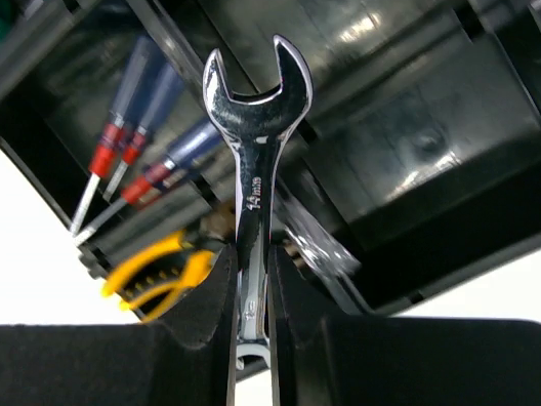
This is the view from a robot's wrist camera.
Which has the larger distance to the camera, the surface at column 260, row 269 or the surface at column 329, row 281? the surface at column 329, row 281
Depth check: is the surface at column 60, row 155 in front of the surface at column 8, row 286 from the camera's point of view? yes
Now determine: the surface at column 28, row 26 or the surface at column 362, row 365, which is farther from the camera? the surface at column 28, row 26
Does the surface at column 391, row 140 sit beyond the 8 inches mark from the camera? yes
